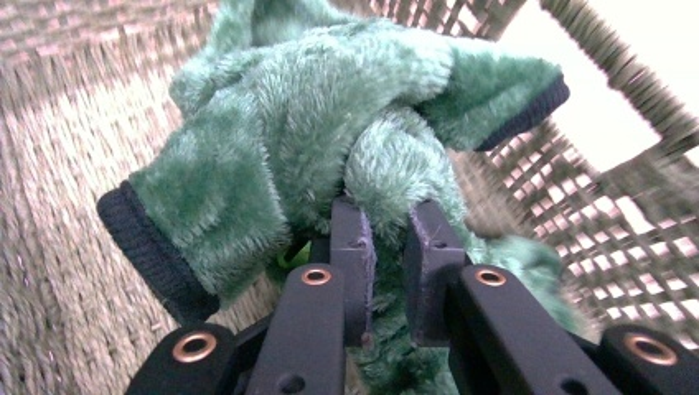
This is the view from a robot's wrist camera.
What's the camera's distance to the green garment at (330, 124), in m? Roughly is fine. 0.10 metres
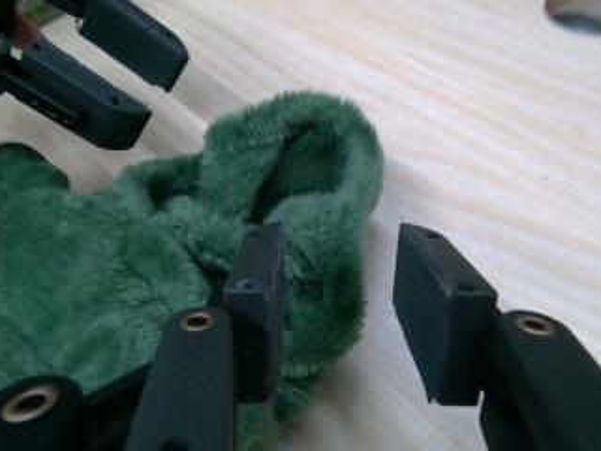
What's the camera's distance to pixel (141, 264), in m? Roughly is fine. 0.13 metres
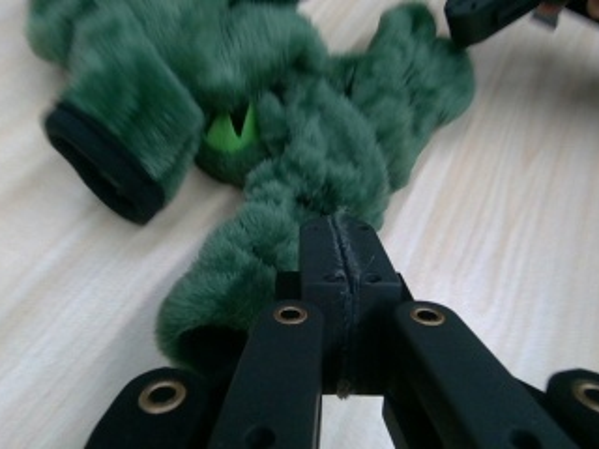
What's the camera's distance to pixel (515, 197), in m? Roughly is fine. 0.22 metres
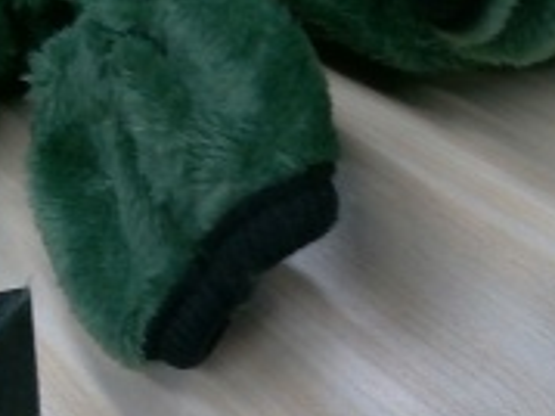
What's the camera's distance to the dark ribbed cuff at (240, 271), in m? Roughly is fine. 0.10 metres
